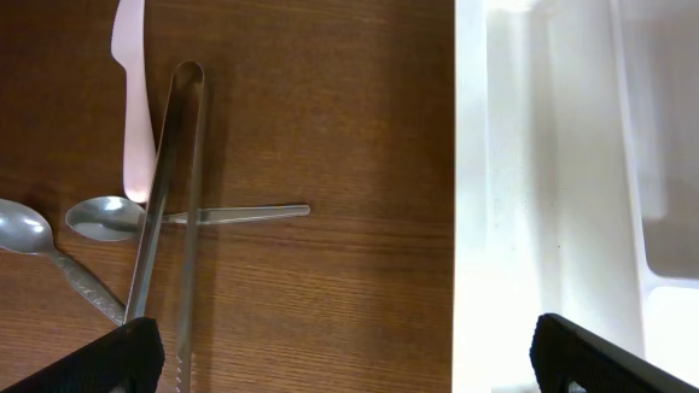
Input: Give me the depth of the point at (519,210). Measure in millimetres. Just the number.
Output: 245
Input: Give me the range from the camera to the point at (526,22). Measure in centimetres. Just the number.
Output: 27.5
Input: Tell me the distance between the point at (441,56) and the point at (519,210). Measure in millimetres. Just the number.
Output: 118
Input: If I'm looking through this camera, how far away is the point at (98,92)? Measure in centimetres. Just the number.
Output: 26.3
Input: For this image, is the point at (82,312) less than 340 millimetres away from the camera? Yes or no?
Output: yes
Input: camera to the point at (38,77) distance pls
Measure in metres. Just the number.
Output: 0.265
